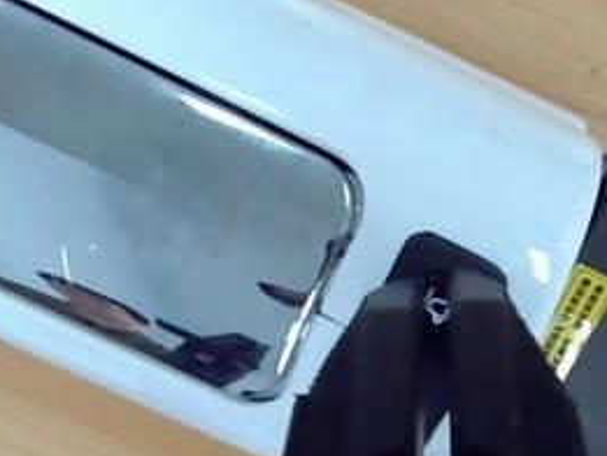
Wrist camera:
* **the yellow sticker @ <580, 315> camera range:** 0.164 meters
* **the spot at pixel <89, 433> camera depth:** 0.393 meters
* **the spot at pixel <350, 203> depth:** 0.124 meters
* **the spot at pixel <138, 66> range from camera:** 0.132 meters
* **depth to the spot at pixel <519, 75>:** 0.321 meters
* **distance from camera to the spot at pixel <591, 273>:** 0.162 meters
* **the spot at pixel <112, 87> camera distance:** 0.132 meters
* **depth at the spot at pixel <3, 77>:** 0.136 meters
